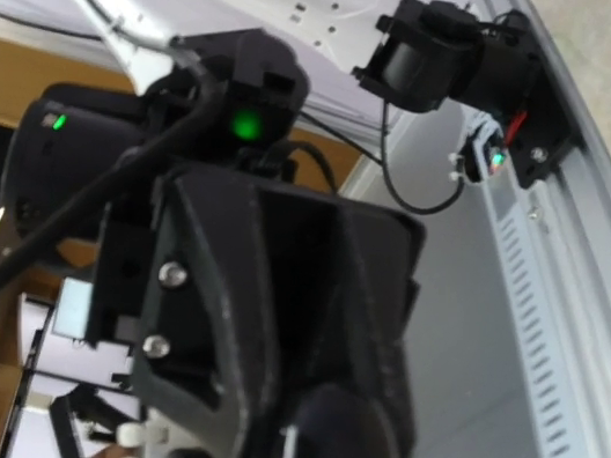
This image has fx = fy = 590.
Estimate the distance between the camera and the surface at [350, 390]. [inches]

3.7 inches

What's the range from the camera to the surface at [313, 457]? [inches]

3.3 inches

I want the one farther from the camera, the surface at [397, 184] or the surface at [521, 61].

the surface at [397, 184]

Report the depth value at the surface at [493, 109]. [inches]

19.2 inches

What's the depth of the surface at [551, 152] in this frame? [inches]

16.9 inches

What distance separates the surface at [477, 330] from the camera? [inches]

18.9 inches

